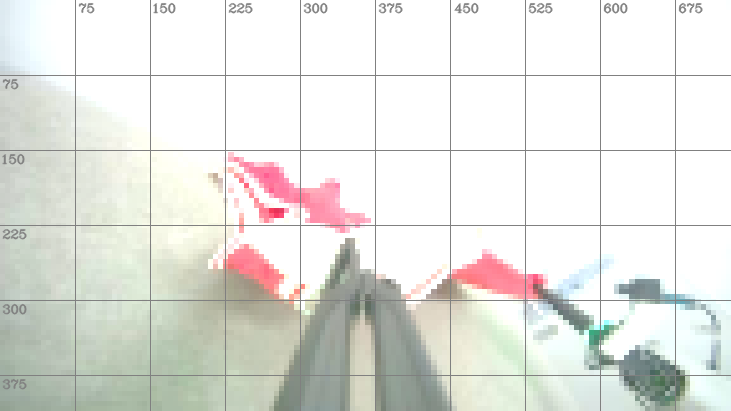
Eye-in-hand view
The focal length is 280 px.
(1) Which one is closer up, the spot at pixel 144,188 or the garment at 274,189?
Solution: the spot at pixel 144,188
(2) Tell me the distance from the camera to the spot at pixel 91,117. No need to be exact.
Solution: 22 cm
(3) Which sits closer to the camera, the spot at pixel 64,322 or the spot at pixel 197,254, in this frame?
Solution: the spot at pixel 64,322
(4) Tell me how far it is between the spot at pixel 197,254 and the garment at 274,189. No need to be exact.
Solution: 12 cm
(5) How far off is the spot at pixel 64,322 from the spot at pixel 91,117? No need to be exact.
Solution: 18 cm
